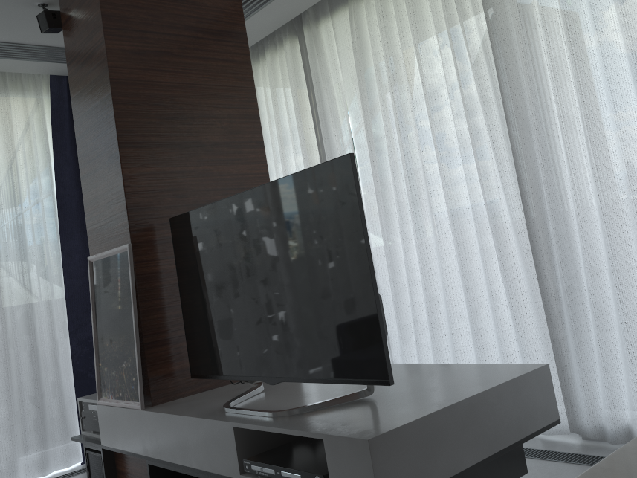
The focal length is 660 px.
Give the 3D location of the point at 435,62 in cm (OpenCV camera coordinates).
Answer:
(62, -94, 343)

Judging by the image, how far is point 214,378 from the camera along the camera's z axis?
9.03 feet

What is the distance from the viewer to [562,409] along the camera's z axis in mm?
3061

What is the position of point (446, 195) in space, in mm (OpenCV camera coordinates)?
(665, -224, 3387)

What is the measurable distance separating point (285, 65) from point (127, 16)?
1.54 metres

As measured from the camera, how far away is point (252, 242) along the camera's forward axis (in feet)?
8.05

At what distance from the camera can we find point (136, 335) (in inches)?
113

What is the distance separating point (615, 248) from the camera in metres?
2.71

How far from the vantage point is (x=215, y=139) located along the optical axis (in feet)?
10.7

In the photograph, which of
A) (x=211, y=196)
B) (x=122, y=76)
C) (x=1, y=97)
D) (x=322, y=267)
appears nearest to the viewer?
(x=322, y=267)

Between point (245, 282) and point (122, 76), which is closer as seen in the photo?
point (245, 282)

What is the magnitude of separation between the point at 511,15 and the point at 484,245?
1129 millimetres

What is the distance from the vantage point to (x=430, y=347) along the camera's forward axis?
12.1 ft

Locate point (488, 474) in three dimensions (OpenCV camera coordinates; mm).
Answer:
(579, 796, 2287)

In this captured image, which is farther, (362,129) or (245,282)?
(362,129)

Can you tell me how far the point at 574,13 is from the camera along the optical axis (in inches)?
108

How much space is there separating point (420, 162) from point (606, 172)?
110cm

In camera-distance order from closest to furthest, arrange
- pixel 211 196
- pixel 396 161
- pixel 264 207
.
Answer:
pixel 264 207 < pixel 211 196 < pixel 396 161

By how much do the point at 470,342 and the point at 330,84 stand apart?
178 cm

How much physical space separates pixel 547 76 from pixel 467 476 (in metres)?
1.76

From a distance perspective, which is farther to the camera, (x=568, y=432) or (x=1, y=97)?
(x=1, y=97)

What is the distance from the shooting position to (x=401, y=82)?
3607 mm

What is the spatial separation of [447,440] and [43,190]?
342cm
